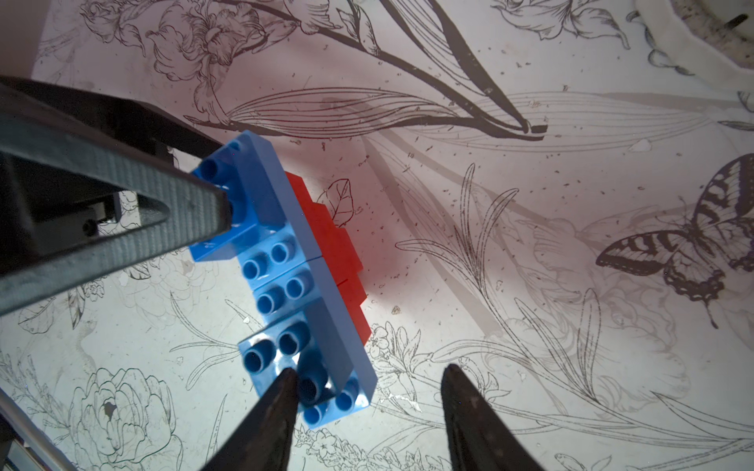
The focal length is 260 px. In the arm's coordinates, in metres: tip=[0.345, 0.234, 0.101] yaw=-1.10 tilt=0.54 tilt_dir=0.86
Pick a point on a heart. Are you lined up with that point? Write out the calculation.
Heart: pixel (286, 252)
Spot straight below the gripper: (401, 313)
Offset right in the image ≈ -0.040 m
Offset up in the image ≈ 0.041 m
Image right, in the arm's axes = (cos(yaw), sin(yaw)) = (cos(-1.10), sin(-1.10)) = (0.454, -0.891)
Image up, in the arm's axes = (-sin(yaw), cos(yaw)) = (0.891, 0.454)
Move = offset right × image right + offset up × image up = -0.040 × (0.454, -0.891) + 0.041 × (0.891, 0.454) = (0.018, 0.054) m
New position = tip + move = (0.345, 0.234) + (0.018, 0.054) = (0.363, 0.288) m
Length of the move = √(0.018² + 0.054²) = 0.057 m
Lined up (within 0.02 m)? 0.057 ≥ 0.02, so no
